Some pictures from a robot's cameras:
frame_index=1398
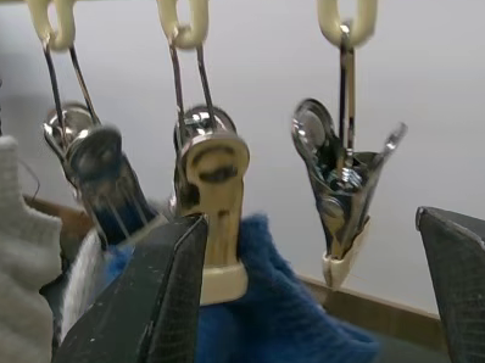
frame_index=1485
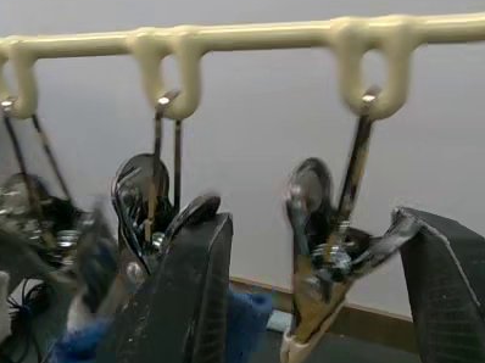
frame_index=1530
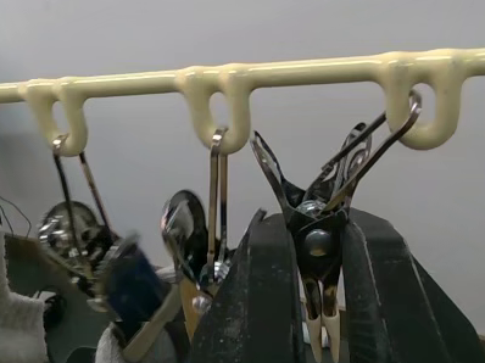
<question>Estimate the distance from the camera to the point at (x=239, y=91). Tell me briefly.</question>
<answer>Looks like 0.109 m.</answer>
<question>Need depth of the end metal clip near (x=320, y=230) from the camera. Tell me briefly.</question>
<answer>Around 0.094 m.</answer>
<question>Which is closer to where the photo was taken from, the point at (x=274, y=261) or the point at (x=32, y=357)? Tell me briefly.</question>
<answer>The point at (x=274, y=261), by the look of it.</answer>
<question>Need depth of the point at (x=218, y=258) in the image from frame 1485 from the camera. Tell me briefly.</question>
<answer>0.084 m.</answer>
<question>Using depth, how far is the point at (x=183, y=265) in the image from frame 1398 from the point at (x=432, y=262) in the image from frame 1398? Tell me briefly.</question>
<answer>Just about 0.056 m.</answer>
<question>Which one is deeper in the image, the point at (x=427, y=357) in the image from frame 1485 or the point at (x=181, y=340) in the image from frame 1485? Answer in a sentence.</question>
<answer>I think the point at (x=427, y=357) in the image from frame 1485.</answer>
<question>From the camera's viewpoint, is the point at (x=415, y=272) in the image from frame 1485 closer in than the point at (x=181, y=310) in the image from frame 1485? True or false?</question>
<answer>false</answer>
